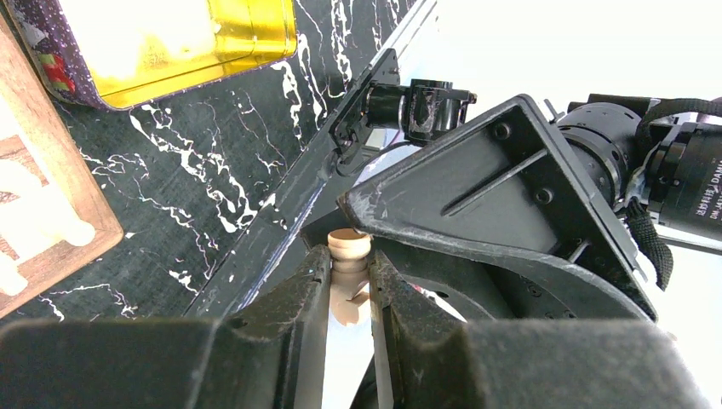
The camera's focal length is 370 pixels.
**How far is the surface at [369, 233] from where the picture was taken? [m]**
~0.119m.

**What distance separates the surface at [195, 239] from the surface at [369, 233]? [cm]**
~25.8cm.

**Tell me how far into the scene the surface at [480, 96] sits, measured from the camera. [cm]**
~78.4cm.

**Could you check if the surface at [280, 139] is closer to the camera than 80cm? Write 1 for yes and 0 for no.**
1

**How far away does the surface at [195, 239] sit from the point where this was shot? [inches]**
~13.0in.

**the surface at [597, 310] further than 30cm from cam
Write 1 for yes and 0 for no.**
0

